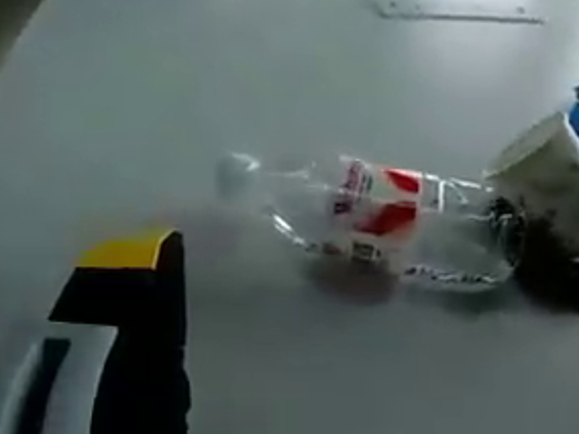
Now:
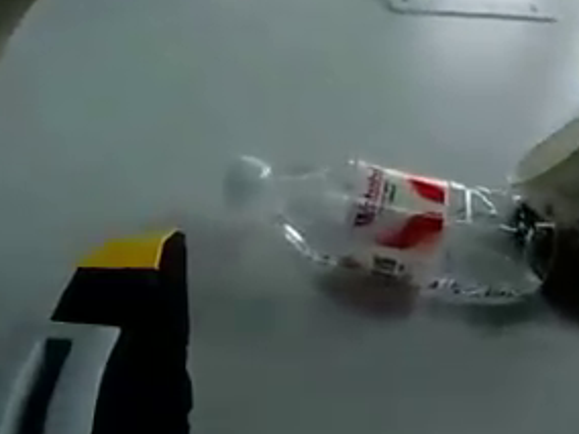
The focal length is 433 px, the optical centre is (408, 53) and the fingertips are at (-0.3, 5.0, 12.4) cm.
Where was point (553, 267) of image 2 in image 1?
[523, 255]
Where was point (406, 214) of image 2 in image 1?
[381, 203]
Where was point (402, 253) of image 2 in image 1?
[379, 239]
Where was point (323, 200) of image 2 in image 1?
[306, 192]
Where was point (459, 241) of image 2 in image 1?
[433, 229]
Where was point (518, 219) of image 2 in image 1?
[490, 209]
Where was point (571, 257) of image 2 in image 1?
[543, 247]
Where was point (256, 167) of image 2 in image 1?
[244, 162]
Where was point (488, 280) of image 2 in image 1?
[463, 266]
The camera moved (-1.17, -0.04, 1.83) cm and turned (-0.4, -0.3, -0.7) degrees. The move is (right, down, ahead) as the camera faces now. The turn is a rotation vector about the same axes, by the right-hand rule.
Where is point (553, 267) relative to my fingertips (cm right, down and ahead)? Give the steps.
In image 1: (523, 255)
Lens distortion: too large to triangulate
Depth by eye ≈ 23.2 cm
Right of the camera ≈ 8.9 cm
Down from the camera ≈ 13.2 cm
Offset = (right, down, depth) - fingertips = (8.9, 13.2, 23.2) - (-0.3, 5.0, 12.4) = (9.2, 8.2, 10.8) cm
If I closed now, would that point be between the fingertips? no
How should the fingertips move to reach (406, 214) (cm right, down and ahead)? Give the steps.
In image 1: (381, 203)
Lens distortion: too large to triangulate
Depth by eye ≈ 19.4 cm
Right of the camera ≈ -0.1 cm
Down from the camera ≈ 7.6 cm
Offset = (right, down, depth) - fingertips = (-0.1, 7.6, 19.4) - (-0.3, 5.0, 12.4) = (0.2, 2.6, 7.0) cm
If I closed now, would that point be between the fingertips? no
